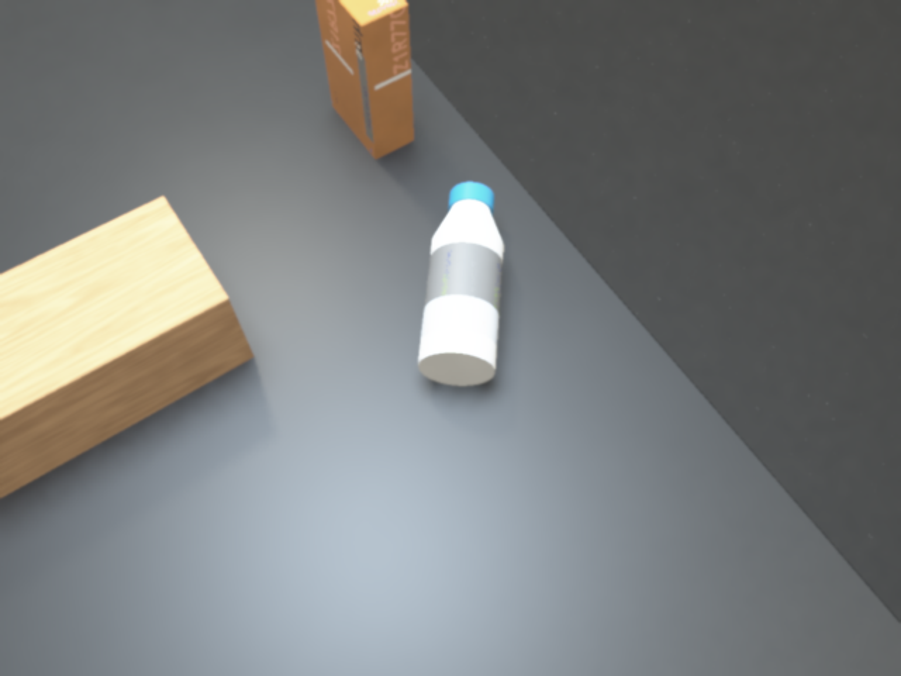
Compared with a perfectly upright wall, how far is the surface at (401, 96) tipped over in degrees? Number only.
0
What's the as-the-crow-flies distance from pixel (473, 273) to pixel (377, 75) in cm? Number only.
14.8
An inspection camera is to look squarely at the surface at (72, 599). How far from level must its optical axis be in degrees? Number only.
90
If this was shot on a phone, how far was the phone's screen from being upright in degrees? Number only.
62
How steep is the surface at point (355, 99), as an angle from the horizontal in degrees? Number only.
90
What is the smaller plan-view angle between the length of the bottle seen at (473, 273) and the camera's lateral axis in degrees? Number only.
85
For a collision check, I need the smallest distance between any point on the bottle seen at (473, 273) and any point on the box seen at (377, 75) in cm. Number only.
7.1
